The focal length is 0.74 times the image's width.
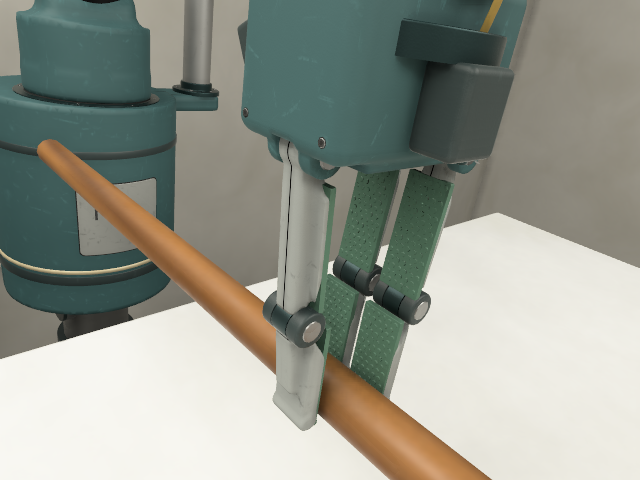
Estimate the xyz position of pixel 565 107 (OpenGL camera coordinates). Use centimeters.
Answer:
(133.8, 72.2, -260.9)

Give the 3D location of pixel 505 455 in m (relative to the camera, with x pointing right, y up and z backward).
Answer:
(0.185, -0.215, -0.477)

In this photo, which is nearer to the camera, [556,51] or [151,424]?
[151,424]

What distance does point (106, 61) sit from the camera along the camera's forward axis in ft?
2.209

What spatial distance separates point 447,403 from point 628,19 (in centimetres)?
257.8

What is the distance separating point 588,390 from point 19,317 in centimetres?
146.8

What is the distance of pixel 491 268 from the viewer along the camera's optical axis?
88.1cm

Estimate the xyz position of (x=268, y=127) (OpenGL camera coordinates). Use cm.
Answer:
(-2.1, 4.5, -19.3)

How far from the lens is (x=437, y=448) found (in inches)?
9.05

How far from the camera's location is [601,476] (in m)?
0.470

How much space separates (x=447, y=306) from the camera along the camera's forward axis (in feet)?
2.396

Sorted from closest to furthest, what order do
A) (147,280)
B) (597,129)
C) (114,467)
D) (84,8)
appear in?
(114,467) < (84,8) < (147,280) < (597,129)

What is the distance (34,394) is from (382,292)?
1.261 ft

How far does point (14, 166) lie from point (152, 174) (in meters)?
0.189

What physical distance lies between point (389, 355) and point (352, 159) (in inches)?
5.28

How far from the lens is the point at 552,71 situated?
2.624 meters

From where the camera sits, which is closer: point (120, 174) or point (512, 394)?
point (512, 394)

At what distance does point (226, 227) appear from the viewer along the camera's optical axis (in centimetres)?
180.2

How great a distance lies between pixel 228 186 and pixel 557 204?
77.21 inches

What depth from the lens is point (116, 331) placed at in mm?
565

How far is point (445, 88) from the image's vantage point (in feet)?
0.571

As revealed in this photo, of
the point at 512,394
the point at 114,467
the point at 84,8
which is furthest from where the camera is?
the point at 84,8

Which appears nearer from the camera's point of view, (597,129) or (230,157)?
(230,157)
